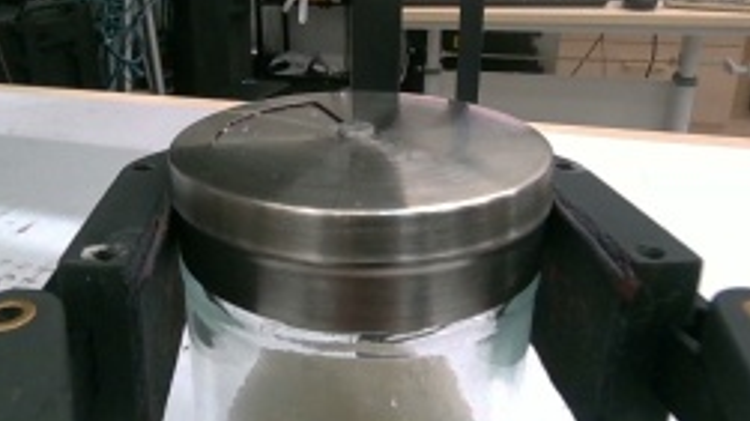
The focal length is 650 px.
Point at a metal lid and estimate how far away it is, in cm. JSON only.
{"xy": [363, 198], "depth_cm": 7.3}
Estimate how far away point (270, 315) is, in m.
0.076
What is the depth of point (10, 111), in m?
0.495
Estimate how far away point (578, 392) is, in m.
0.080
